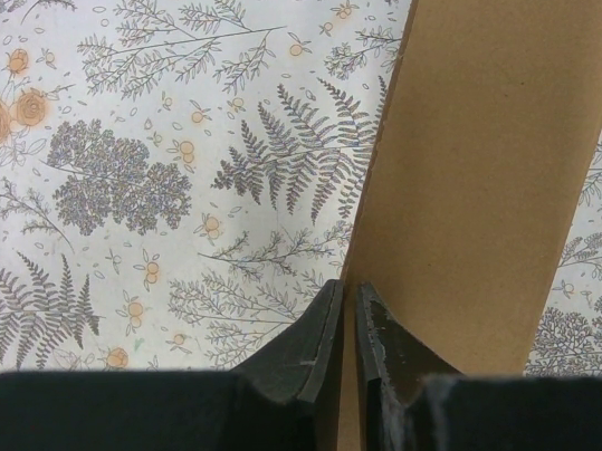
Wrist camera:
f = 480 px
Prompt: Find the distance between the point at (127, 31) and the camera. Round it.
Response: About 38 cm.

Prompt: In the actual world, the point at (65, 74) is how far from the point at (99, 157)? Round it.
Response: About 7 cm.

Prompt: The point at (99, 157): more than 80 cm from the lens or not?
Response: No.

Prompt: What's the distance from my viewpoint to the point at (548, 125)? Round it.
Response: About 14 cm.

